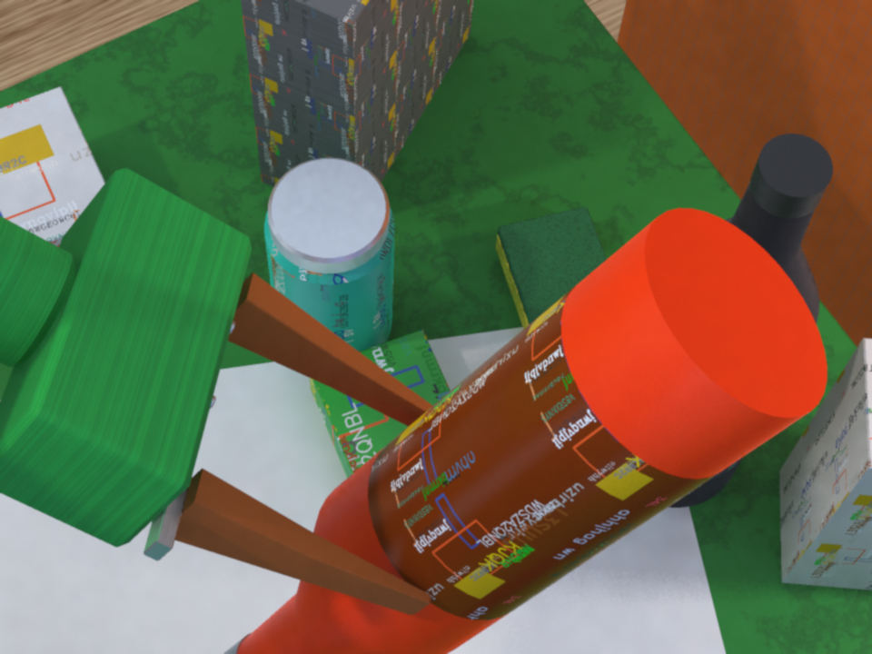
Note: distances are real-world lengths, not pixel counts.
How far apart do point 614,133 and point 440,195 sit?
0.118m

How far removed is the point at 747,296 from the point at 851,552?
37.1cm

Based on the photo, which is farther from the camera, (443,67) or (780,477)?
(443,67)

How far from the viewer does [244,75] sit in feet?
3.375

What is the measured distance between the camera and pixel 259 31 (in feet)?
2.791

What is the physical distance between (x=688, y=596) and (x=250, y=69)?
1.221ft

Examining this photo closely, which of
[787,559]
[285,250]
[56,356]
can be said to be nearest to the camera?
[56,356]

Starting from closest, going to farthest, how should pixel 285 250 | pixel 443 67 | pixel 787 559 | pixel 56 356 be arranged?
pixel 56 356 → pixel 285 250 → pixel 787 559 → pixel 443 67

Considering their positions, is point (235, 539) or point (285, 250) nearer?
point (235, 539)

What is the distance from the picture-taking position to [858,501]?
778mm

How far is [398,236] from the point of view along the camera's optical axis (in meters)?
0.982

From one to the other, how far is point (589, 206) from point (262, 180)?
0.198 metres

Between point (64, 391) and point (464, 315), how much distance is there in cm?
48.1

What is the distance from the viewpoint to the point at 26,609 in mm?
874

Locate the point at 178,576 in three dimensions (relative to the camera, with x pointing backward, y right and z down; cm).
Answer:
(-88.5, -13.9, 13.5)

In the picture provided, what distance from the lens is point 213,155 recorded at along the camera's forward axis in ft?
3.288

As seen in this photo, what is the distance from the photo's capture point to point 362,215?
833 mm

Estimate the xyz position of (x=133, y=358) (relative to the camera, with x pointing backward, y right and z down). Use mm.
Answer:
(-521, -96, 10)

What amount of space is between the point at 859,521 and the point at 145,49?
20.84 inches

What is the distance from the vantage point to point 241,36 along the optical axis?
1041 millimetres

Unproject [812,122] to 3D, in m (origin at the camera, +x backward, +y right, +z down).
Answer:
(-1.226, 0.282, -0.153)

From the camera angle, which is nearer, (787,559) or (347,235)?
(347,235)

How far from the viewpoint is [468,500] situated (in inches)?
21.37
